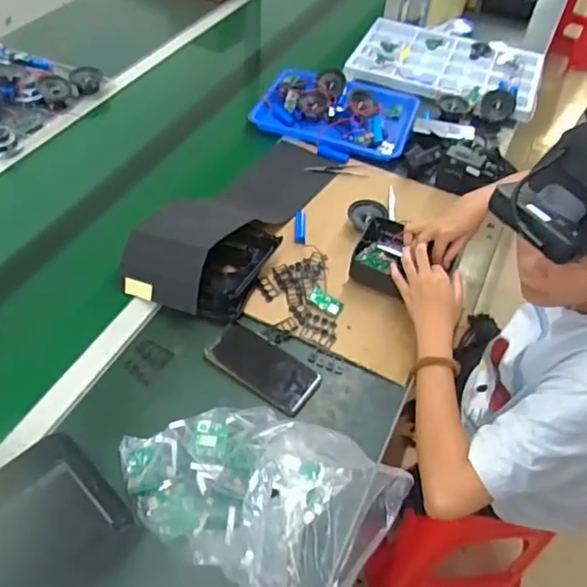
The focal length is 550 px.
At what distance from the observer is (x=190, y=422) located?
70.0 centimetres

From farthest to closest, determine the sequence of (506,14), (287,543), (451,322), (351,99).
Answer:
(506,14)
(351,99)
(451,322)
(287,543)

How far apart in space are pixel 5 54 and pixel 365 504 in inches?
50.11

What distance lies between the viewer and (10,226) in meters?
1.03

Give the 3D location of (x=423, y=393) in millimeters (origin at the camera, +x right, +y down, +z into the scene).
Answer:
(172, 133, 727)

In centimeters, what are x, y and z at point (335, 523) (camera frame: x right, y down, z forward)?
(4.4, 24.1, 57.6)

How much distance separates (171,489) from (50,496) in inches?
5.54

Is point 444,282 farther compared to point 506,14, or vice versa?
point 506,14

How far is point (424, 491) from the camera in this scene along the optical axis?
0.68 metres

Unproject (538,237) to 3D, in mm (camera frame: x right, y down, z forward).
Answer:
(233, -53, 521)

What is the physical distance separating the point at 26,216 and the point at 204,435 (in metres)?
0.63

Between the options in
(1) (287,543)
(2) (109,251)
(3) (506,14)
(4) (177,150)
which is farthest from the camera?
(3) (506,14)

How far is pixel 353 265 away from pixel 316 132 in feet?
1.30

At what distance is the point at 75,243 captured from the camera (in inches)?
40.09

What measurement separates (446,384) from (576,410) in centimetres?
15.6

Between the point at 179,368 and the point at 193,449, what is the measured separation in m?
0.15

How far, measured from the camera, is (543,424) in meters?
0.64

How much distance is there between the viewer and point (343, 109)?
47.54 inches

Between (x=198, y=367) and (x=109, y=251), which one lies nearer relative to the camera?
(x=198, y=367)

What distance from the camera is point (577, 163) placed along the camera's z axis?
56.6 centimetres

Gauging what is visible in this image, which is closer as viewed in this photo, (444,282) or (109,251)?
(444,282)

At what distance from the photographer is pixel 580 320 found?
71.0 centimetres

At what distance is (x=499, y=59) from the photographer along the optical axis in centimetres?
146.7
